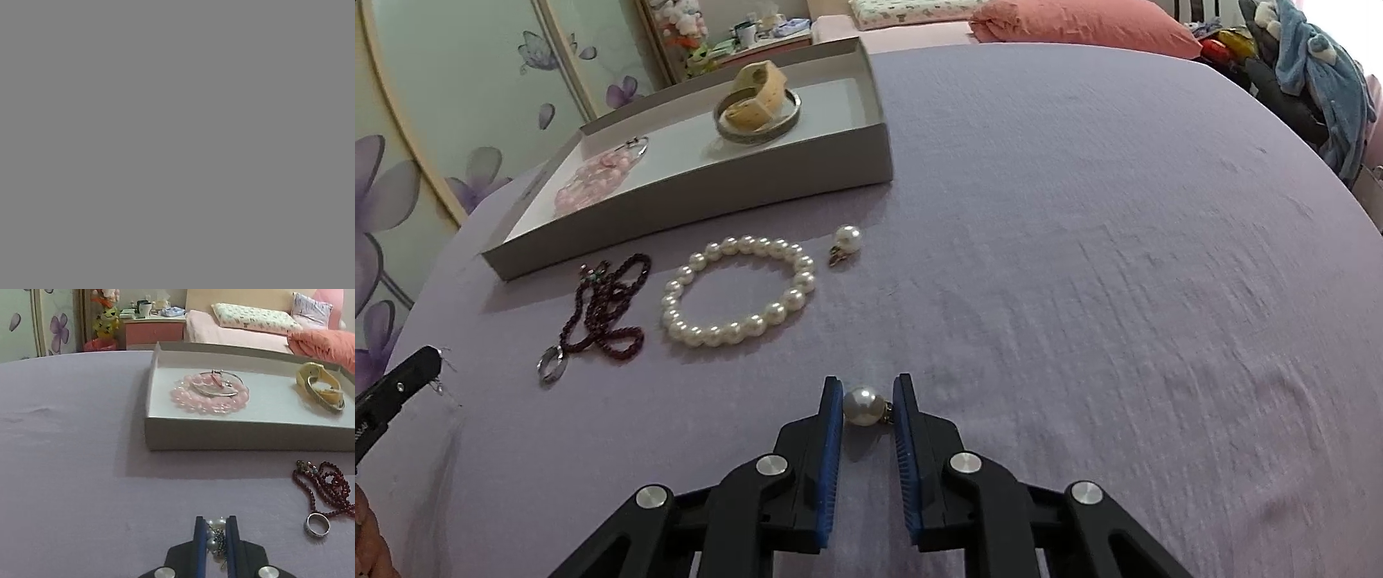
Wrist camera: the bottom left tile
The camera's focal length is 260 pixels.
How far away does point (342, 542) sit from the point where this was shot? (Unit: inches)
6.0 in
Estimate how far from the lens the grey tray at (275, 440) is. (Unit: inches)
8.8 in
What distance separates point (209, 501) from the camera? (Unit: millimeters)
187 mm
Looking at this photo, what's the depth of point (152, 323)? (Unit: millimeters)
1803 mm
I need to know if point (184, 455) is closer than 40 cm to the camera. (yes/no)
yes
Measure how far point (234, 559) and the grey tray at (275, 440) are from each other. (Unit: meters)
0.167 m
